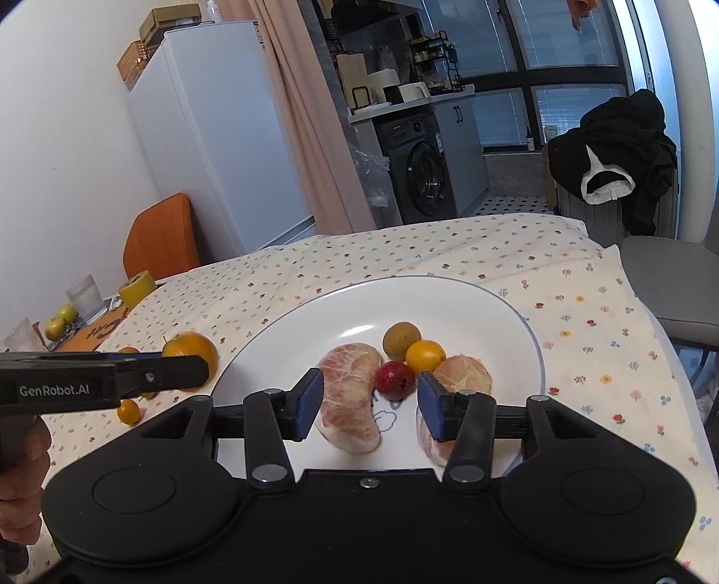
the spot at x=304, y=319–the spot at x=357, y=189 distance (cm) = 113.5
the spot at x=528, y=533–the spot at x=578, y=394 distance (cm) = 15.9
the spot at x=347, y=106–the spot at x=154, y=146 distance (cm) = 91.0
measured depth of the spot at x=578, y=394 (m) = 0.163
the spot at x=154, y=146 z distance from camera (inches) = 40.9
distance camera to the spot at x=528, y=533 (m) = 0.038
